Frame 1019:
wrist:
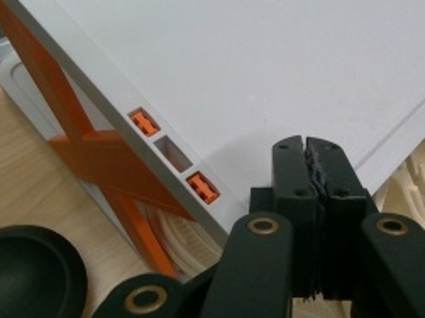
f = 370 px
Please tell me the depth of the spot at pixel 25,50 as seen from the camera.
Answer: approximately 16.3 cm
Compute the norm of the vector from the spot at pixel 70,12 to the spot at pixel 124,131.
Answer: approximately 4.7 cm
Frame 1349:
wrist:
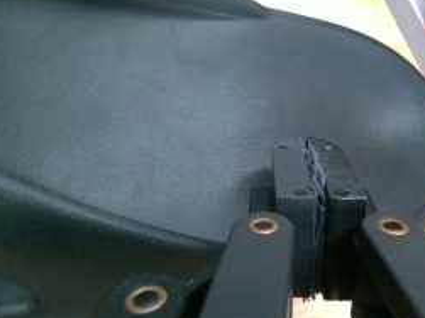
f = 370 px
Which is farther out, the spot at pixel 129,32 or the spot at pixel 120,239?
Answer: the spot at pixel 129,32
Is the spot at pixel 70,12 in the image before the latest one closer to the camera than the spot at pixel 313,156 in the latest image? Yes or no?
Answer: no
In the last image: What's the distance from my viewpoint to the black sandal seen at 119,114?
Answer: approximately 11.5 cm
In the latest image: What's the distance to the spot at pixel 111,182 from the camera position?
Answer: approximately 10.5 cm
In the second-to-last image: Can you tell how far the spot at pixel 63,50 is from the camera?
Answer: approximately 12.0 cm
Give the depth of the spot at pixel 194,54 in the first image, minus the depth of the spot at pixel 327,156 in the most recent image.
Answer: 3.0 cm
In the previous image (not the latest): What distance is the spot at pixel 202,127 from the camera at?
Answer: approximately 11.5 cm
